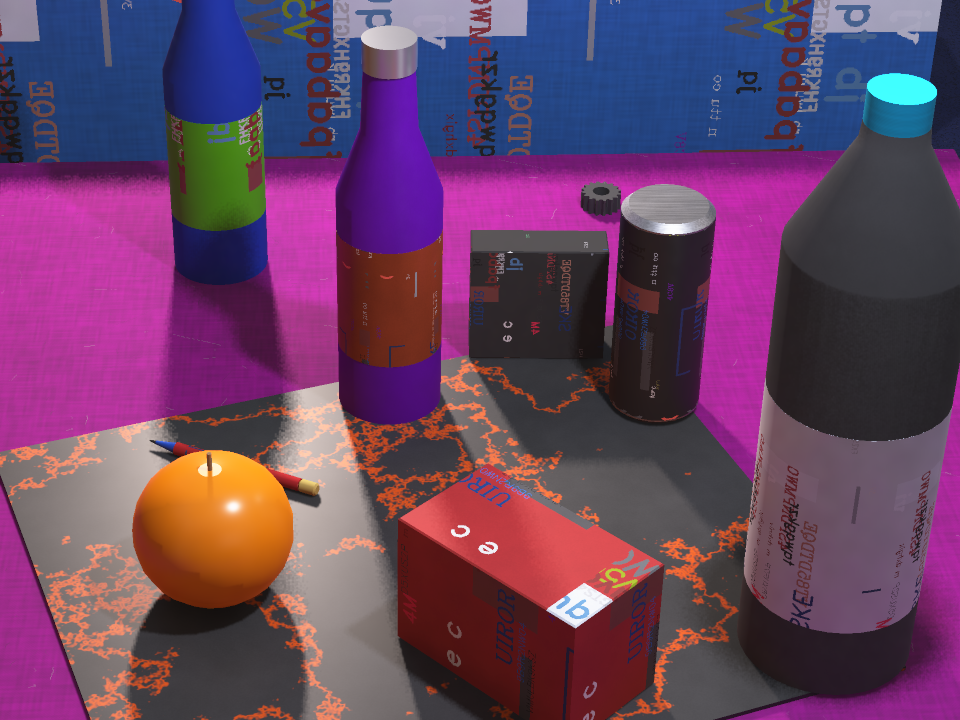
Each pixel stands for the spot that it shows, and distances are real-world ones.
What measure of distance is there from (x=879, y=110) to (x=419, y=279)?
13.79 inches

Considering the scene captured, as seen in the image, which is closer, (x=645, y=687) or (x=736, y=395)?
(x=645, y=687)

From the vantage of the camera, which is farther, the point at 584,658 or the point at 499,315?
the point at 499,315

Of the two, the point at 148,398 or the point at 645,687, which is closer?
the point at 645,687

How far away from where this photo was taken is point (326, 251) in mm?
1423

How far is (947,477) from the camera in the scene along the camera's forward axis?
123.2 cm

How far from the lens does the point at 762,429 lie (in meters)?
1.036

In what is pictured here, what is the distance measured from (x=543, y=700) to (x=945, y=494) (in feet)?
1.003

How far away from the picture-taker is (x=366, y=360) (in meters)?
1.237

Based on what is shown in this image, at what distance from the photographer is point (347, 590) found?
113.4cm

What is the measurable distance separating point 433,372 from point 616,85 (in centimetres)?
46.1

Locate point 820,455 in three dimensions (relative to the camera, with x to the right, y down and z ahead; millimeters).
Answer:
(157, 44, 1001)

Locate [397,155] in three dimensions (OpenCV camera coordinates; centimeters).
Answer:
(-4.5, -11.0, 117.4)

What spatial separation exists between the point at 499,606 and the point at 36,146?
2.454 ft

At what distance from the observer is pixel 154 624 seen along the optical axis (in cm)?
110.9

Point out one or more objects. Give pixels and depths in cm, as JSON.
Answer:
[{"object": "box", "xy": [537, 294], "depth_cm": 129.3}, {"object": "gear", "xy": [600, 198], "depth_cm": 146.6}]

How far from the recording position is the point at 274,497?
1.097 meters

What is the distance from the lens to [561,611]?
1007 mm
